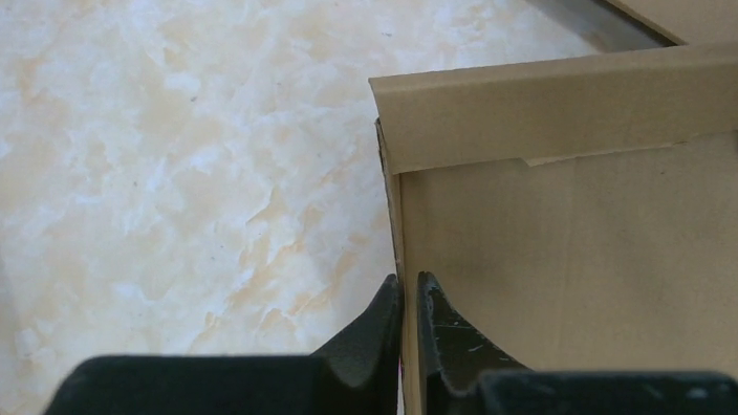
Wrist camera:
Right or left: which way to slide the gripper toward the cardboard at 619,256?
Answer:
Relative to the end effector, the cardboard at 619,256 falls on the right.
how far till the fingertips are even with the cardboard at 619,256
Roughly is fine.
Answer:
The fingertips would come level with the cardboard at 619,256 after a forward move of 0.01 metres.
